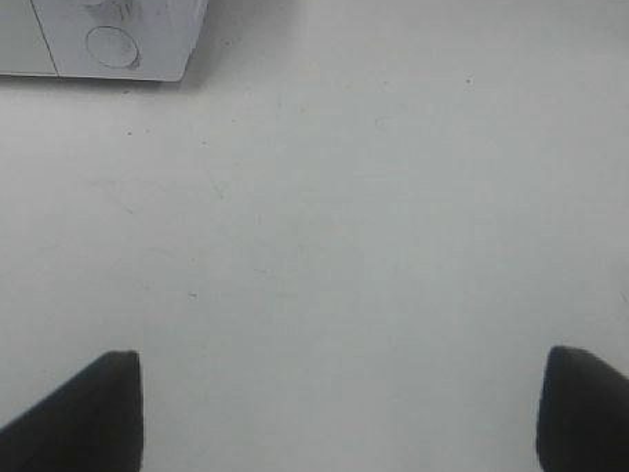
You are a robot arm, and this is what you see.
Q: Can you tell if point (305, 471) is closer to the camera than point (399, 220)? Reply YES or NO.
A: YES.
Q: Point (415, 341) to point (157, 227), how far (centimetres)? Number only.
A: 18
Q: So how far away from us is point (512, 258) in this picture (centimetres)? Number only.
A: 44
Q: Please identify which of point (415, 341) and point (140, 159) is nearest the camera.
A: point (415, 341)
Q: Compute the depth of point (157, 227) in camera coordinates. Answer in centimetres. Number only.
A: 46
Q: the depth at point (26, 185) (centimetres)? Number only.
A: 48
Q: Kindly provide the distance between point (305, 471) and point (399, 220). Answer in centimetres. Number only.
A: 18
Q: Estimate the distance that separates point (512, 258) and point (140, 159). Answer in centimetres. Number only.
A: 27
